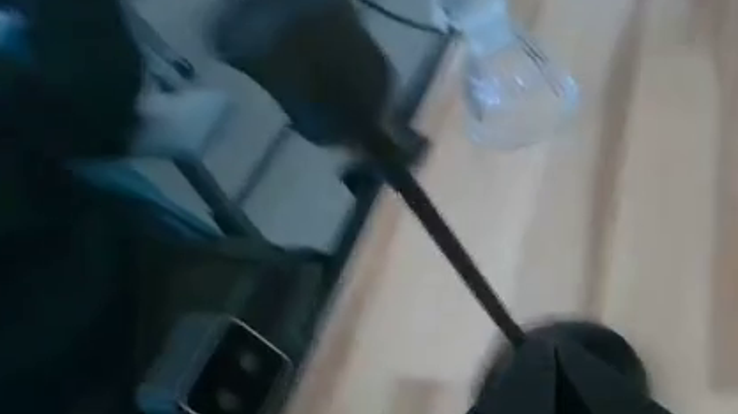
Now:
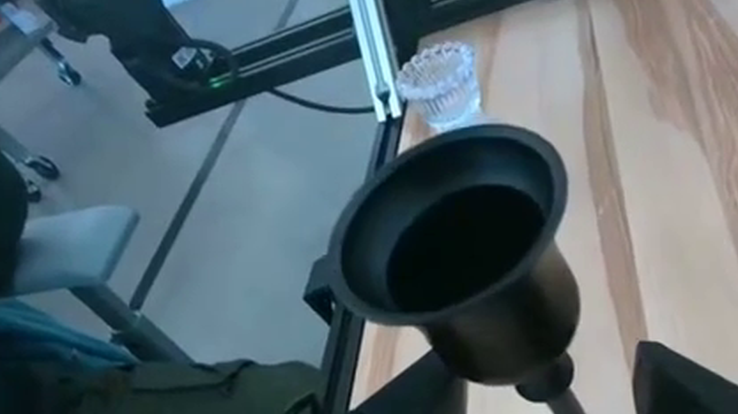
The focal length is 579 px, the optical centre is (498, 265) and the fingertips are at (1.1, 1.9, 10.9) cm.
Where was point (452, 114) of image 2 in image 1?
[471, 9]
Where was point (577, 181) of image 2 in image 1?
[592, 95]
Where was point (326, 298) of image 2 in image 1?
[357, 178]
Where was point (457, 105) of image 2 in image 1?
[479, 4]
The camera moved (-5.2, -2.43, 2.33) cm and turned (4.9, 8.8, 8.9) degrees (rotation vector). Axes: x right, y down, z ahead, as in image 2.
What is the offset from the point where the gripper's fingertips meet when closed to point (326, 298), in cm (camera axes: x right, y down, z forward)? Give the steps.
Match in image 1: (357, 178)
Lens distortion: small
Without the rotation = (357, 178) rotated by (-4.9, -8.8, -8.9) degrees = (251, 256)
Disparity in x = 251 - 326 = -75 px
Pixels from centre = 251 - 498 = -247 px
Depth = (focal length * move right - pixels from centre * move ahead) / disparity = (579 * (-5.2) - (-247) * 2.33) / (-75) = (-3010.8 - (-575.51)) / (-75) = -2435.29 / (-75) = 32.5 cm
Right of the camera = (x - centre x) * depth / focal length = (326 - 498) * 32.5 / 579 = -9.7 cm
Down from the camera = (y - centre y) * depth / focal length = (298 - 265) * 32.5 / 579 = 1.9 cm
Offset = (right, down, depth) - fingertips = (-9.7, 1.9, 32.5) - (1.1, 1.9, 10.9) = (-10.8, 0.0, 21.6) cm
Between the fingers? no
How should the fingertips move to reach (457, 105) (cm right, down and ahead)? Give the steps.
Match in image 1: (479, 4)
Lens distortion: small
Without the rotation = (479, 4) rotated by (-4.9, -8.8, -8.9) degrees = (355, 69)
Disparity in x = 355 - 457 = -102 px
Pixels from centre = 355 - 498 = -143 px
Depth = (focal length * move right - pixels from centre * move ahead) / disparity = (579 * (-5.2) - (-143) * 2.33) / (-102) = (-3010.8 - (-333.19)) / (-102) = -2677.61 / (-102) = 26.3 cm
Right of the camera = (x - centre x) * depth / focal length = (457 - 498) * 26.3 / 579 = -1.9 cm
Down from the camera = (y - centre y) * depth / focal length = (105 - 265) * 26.3 / 579 = -7.3 cm
Offset = (right, down, depth) - fingertips = (-1.9, -7.3, 26.3) - (1.1, 1.9, 10.9) = (-3.0, -9.2, 15.4) cm
Between the fingers? no
